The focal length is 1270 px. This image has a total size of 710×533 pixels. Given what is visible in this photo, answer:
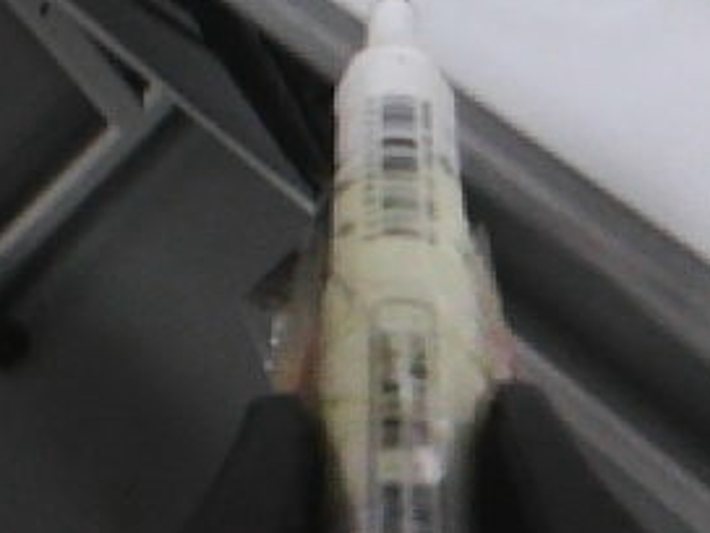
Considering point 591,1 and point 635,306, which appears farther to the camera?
point 635,306

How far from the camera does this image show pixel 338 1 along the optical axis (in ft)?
1.06

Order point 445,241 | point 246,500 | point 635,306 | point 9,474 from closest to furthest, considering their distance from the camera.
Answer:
point 246,500 < point 445,241 < point 635,306 < point 9,474

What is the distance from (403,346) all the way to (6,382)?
4.187 feet

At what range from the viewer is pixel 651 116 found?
266 millimetres

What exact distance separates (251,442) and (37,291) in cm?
130.7

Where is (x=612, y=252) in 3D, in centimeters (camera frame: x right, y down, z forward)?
(5.7, -0.3, 28.3)

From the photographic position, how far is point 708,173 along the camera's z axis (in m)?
0.26

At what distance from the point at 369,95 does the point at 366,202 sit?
0.02 m

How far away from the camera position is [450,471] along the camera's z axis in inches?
4.19

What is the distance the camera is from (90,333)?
52.48 inches

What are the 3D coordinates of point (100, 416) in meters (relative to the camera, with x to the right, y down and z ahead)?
(-0.249, 0.146, 1.290)

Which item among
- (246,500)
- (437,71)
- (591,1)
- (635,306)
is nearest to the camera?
(246,500)

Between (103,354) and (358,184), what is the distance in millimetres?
1217

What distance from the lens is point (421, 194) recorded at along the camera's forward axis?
0.425ft

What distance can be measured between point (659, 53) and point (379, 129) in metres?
0.14

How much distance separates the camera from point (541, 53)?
28.1 cm

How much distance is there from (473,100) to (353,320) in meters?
0.19

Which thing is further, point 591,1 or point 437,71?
point 591,1

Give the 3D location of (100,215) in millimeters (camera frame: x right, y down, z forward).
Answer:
(-273, -55, 1383)

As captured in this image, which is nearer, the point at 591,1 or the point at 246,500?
the point at 246,500

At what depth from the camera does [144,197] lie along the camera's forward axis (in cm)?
138.1

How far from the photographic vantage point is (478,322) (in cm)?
12.3
